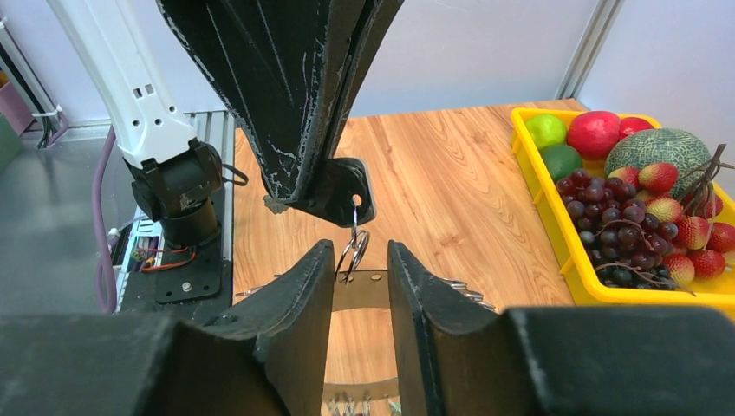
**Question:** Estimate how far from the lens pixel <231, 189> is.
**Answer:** approximately 0.554 m

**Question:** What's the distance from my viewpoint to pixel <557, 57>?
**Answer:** approximately 0.774 m

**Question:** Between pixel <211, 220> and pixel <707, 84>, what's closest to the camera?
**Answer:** pixel <211, 220>

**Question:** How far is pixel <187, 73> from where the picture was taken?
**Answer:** approximately 0.647 m

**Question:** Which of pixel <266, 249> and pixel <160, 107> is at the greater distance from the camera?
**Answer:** pixel <266, 249>

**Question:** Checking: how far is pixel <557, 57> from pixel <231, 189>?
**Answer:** approximately 0.703 m

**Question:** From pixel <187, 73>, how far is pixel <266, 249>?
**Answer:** approximately 0.379 m

